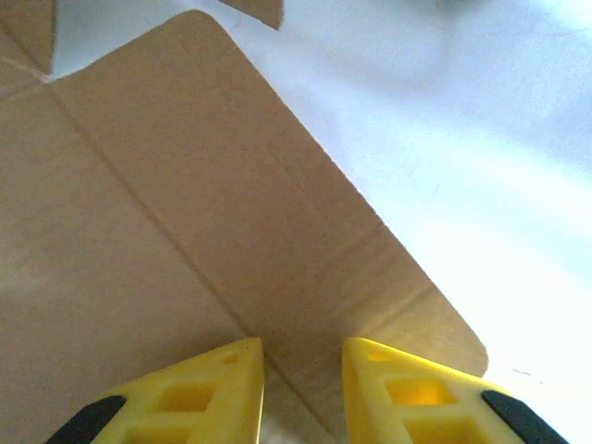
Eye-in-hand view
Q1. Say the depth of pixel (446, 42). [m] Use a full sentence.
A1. From the viewpoint of this photo, pixel (446, 42) is 0.149 meters away.

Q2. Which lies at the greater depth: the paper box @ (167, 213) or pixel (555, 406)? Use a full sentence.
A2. Between pixel (555, 406) and the paper box @ (167, 213), the one that lies farther from the camera is pixel (555, 406).

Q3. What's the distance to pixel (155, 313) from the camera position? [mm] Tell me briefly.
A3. The camera is separated from pixel (155, 313) by 94 millimeters.

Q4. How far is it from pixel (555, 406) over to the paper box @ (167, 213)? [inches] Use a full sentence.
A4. The direct distance between pixel (555, 406) and the paper box @ (167, 213) works out to 5.6 inches.

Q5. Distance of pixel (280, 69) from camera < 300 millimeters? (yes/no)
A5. yes

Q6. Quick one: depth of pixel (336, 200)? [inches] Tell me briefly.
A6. Pixel (336, 200) is at a depth of 4.4 inches.

